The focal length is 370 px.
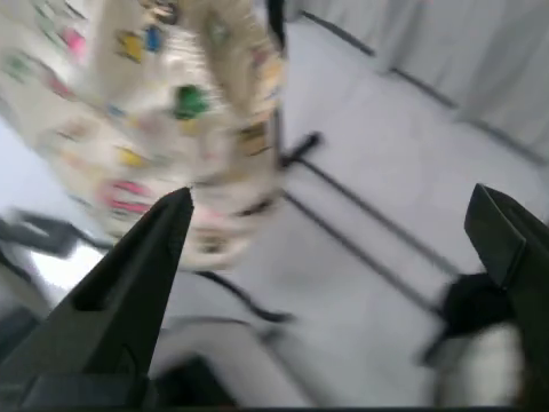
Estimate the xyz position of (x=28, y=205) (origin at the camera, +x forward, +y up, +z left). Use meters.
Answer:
(1.253, 0.002, 0.795)

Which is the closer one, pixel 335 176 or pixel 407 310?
pixel 407 310

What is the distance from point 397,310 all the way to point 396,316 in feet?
0.06

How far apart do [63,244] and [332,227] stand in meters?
0.80

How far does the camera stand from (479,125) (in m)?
1.33

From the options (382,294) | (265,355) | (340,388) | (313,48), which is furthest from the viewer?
(313,48)

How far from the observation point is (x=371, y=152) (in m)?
1.31

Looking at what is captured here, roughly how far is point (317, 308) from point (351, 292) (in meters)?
0.11

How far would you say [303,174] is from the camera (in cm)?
127.6

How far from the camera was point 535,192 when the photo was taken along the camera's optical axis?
1.18 meters

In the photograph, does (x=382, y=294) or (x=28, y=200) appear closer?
(x=382, y=294)

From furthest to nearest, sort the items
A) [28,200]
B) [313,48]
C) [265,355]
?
[313,48] > [28,200] > [265,355]

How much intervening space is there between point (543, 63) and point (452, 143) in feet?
1.20

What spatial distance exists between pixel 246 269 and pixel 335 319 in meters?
0.29

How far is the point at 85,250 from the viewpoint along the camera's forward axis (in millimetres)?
1157

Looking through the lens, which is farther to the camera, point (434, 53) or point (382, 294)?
point (434, 53)

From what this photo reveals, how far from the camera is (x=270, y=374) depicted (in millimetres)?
727

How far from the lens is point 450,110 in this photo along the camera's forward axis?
1390 millimetres

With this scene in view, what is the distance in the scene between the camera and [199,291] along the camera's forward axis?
1.08 m

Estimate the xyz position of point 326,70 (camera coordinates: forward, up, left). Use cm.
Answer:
(155.1, 57.1, -22.1)

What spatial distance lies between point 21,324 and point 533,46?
1.39 metres

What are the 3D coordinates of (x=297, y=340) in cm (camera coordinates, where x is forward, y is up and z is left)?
(99.4, -36.2, -6.4)

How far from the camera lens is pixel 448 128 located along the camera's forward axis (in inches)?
53.00
